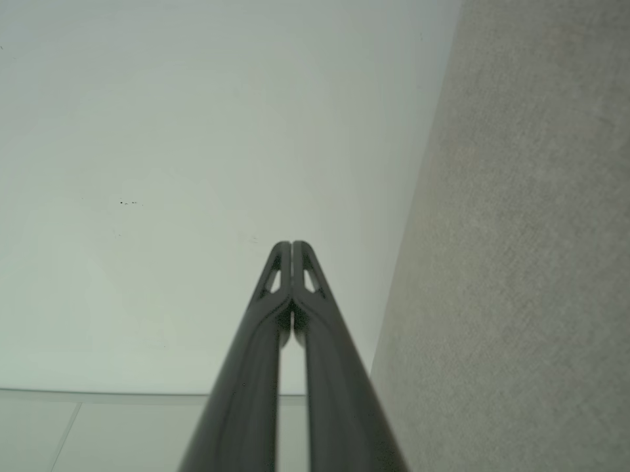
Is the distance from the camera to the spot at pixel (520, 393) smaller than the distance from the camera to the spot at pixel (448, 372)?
yes
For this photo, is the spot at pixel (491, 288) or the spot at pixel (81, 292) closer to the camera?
The spot at pixel (491, 288), I think.
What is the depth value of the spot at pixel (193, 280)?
Around 27.1in.
